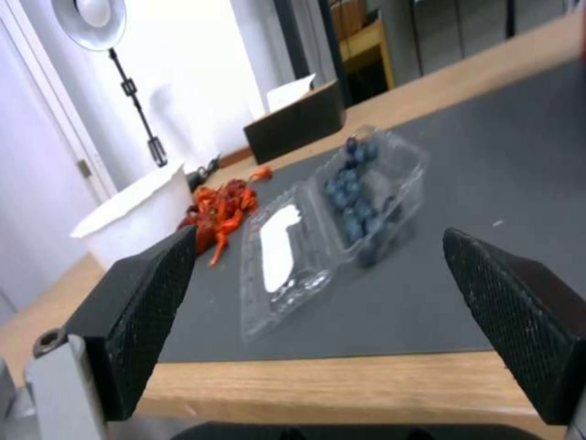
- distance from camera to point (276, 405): 215 mm.
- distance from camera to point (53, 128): 840 mm.
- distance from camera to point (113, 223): 484 mm.
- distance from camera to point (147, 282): 85 mm.
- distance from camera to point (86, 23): 593 mm.
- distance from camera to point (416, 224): 294 mm.
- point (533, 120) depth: 342 mm.
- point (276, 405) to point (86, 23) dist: 685 mm.
